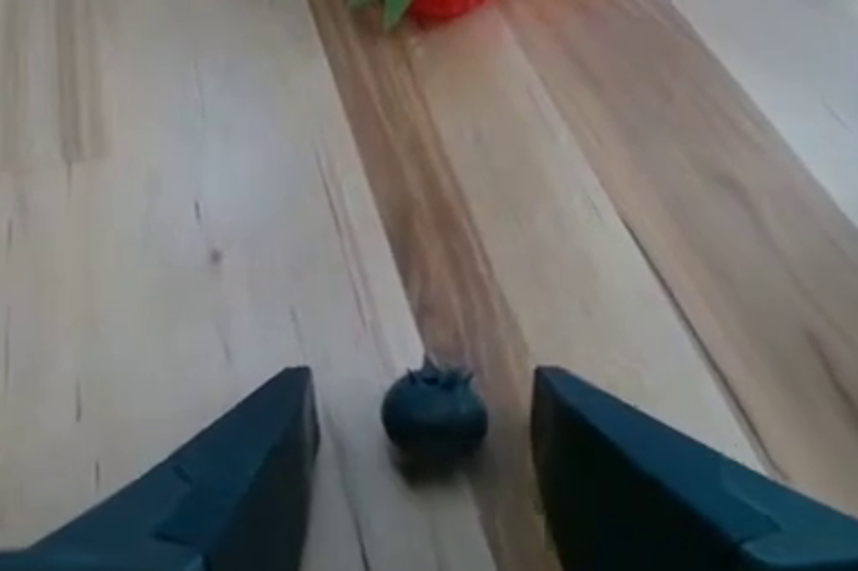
> Distance between end-effector fingertips and the dark berry at (x=433, y=410)? Give it in inches. Digits only.
0.3
